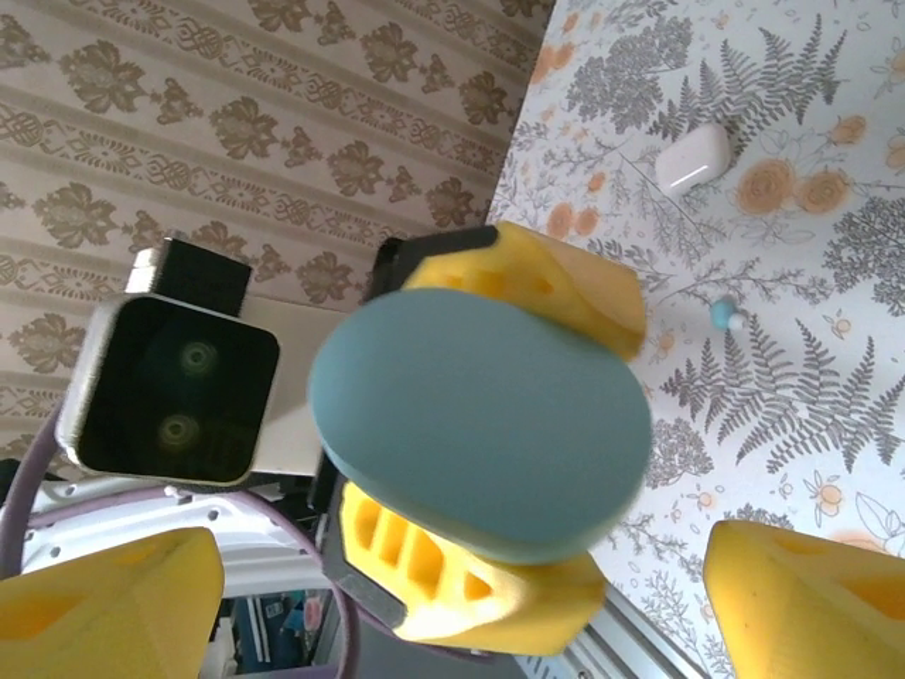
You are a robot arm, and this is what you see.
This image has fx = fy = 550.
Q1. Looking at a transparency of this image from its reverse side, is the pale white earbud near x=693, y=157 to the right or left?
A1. Left.

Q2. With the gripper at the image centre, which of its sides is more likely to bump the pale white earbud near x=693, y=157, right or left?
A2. Right.

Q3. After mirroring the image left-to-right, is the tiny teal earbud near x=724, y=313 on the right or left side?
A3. Left.

